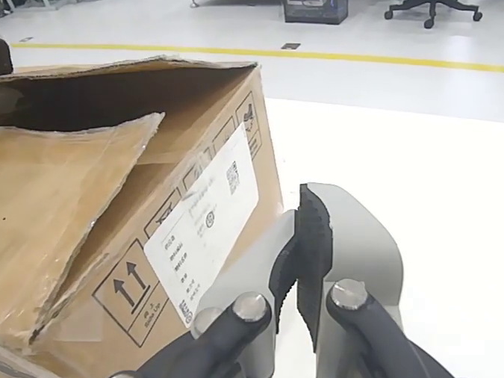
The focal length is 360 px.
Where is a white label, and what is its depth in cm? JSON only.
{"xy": [189, 249], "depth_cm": 20.8}
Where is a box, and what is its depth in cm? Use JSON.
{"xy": [36, 258], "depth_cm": 14.8}
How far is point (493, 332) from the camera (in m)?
0.276
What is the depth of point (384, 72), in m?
2.048
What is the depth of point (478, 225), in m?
0.354
